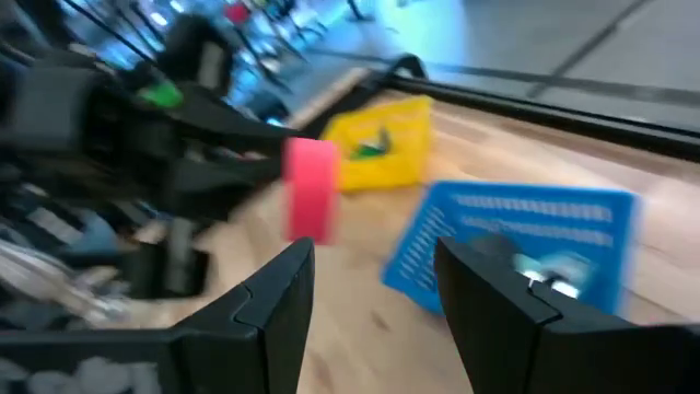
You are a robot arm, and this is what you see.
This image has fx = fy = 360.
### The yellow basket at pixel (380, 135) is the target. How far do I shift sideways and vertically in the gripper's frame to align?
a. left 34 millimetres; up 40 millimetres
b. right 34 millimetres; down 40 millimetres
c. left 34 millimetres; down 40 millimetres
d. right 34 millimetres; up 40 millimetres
b

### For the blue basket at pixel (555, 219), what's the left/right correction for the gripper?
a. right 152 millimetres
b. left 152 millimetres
a

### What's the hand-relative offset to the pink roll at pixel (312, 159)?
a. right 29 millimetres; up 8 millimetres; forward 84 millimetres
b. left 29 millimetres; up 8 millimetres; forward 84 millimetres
b

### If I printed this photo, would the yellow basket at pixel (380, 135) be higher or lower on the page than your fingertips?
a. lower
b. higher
b

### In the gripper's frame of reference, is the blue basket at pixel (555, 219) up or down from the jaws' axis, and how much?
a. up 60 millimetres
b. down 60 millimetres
b

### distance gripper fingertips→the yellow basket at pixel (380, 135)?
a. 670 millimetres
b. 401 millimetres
b

